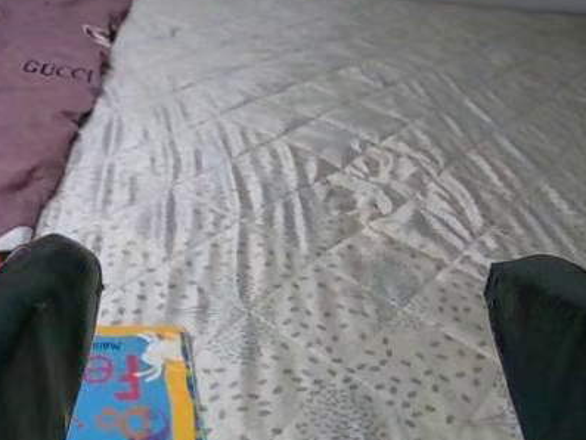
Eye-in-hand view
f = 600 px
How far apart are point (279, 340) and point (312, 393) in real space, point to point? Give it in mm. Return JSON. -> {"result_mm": 57}
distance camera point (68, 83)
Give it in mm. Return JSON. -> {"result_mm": 784}
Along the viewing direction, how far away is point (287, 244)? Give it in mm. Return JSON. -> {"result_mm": 589}
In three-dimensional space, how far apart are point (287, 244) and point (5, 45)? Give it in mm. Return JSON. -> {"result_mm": 557}
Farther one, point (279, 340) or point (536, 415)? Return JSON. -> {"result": "point (279, 340)"}
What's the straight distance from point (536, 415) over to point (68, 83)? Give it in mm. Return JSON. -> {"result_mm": 798}
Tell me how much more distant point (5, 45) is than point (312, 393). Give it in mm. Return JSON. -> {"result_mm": 406}
